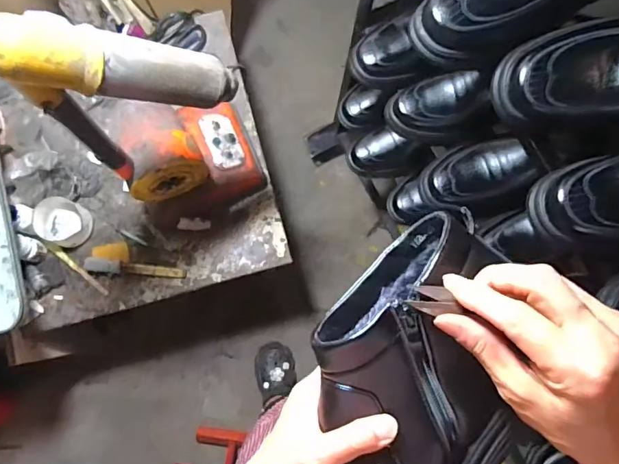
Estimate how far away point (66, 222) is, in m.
0.850
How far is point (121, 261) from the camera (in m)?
0.845
